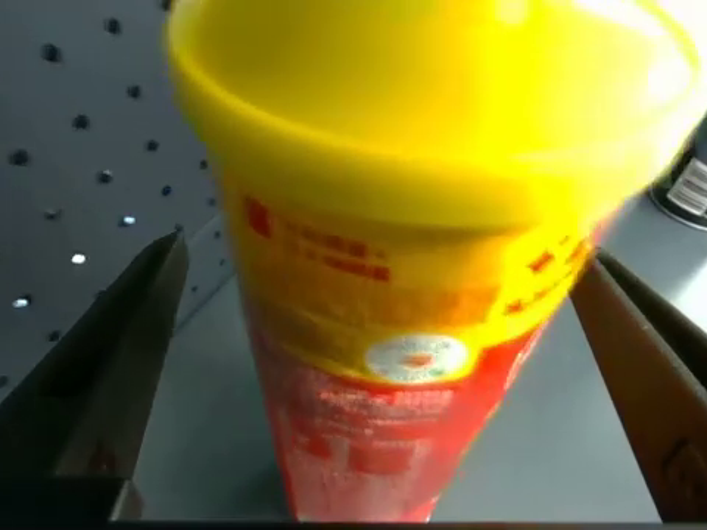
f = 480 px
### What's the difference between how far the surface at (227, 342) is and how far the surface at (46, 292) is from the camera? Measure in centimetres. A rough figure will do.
approx. 8 cm

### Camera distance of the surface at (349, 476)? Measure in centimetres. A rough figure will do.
approx. 12 cm

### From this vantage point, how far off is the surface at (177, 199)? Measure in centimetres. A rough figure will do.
approx. 23 cm

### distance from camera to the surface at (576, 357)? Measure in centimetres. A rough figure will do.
approx. 26 cm

